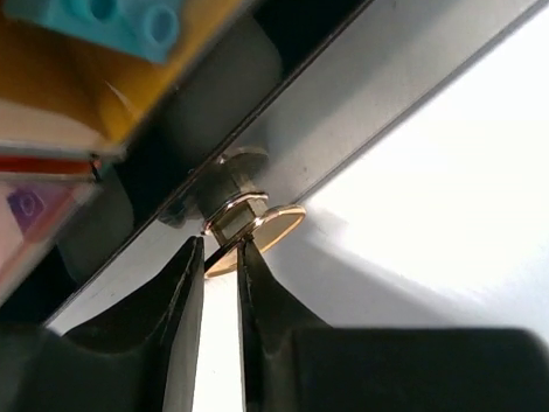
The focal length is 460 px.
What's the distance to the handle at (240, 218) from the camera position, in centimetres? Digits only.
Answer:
14.9
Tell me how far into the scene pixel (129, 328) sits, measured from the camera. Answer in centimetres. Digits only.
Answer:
7.7
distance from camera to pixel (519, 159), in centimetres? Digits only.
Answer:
14.9
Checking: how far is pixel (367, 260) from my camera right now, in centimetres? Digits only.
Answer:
17.5
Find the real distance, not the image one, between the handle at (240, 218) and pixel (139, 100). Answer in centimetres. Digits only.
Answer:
5.1
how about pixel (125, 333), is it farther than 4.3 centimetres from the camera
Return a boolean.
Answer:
True
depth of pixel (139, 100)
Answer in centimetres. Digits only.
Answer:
11.6
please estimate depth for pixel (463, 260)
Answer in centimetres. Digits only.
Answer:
15.8
